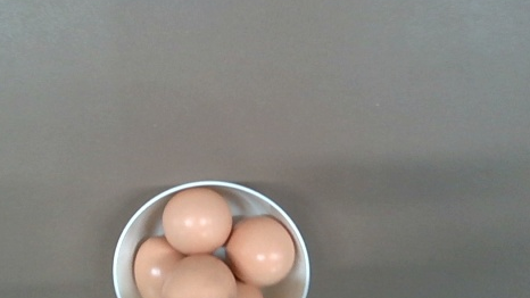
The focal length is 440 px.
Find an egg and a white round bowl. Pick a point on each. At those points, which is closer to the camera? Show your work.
Egg: at (200, 286), depth ≈ 23.3 cm
White round bowl: at (286, 296), depth ≈ 28.1 cm
Comparison: 23.3 < 28.1
Closer to the camera: egg
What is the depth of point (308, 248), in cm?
30.6
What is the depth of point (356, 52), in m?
0.27
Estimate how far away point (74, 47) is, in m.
0.27
